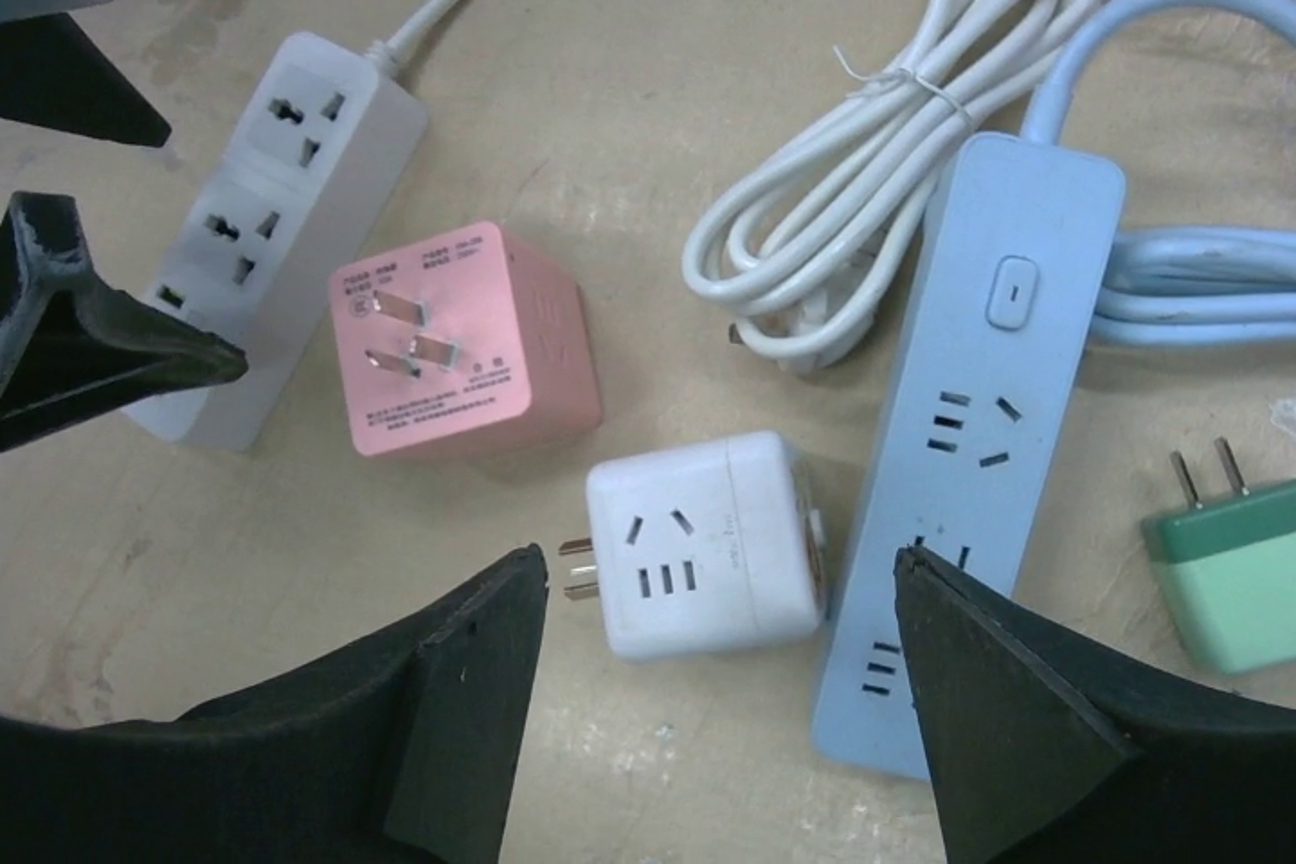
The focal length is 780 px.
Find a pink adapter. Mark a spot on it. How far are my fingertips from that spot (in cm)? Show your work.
Where the fingertips would meet: at (720, 581), depth ≈ 14.8 cm
Pink adapter: at (459, 310), depth ≈ 22.8 cm
Ahead = object depth - fingertip depth = 22.8 - 14.8 = 8.0 cm
Right of the fingertips ≈ -7.7 cm
Down from the fingertips ≈ -6.5 cm
Distance = √(ahead² + right² + down²) = √(8.0² + (-7.7)² + (-6.5)²) = 12.9 cm
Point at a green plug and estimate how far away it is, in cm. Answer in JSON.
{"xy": [1248, 566], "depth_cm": 20.6}
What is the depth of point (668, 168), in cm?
28.7
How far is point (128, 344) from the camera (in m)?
0.213
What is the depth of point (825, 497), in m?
0.259
